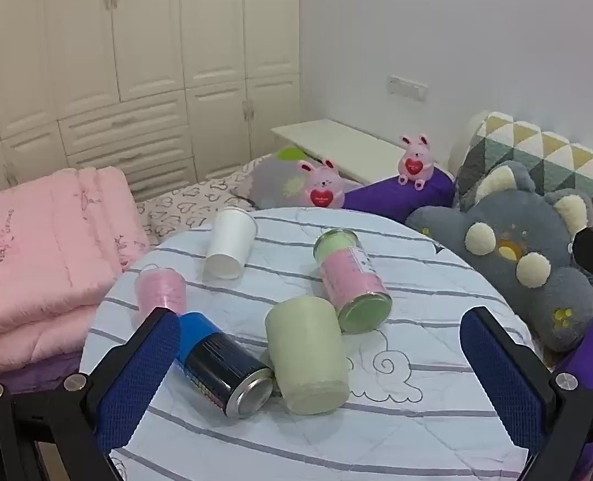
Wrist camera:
- pixel (335, 369)/pixel (581, 155) farther from lens: pixel (581, 155)
- depth gap pixel (286, 50) vs pixel (58, 189): 33.3 inches
- viewer distance to pixel (255, 61): 74.6 inches
- measured distance pixel (58, 189) to pixel (335, 369): 52.4 inches
- Euclidean pixel (563, 291)–pixel (581, 155): 17.5 inches
- range to pixel (563, 291): 24.3 inches
- pixel (250, 172) distance to camera: 63.0 inches
